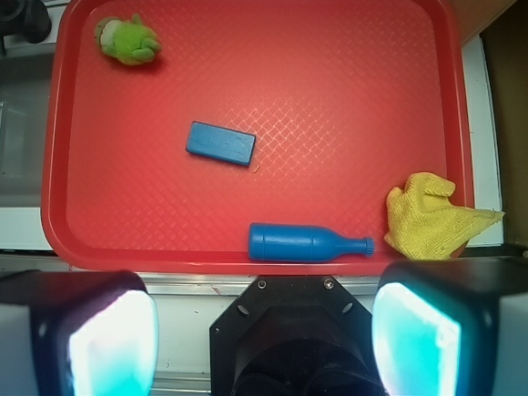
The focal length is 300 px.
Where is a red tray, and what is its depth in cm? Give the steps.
Pixel: (340, 68)
Endpoints: (47, 123), (467, 123)
Size in pixels = 467 - 47 = 420 px
Physical size: about 45.2 cm
Distance = focal length * physical size / size in pixels = 300 * 45.2 / 420 = 32.3 cm
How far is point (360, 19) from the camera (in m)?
0.338
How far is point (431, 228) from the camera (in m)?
0.283
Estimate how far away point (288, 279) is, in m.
0.291
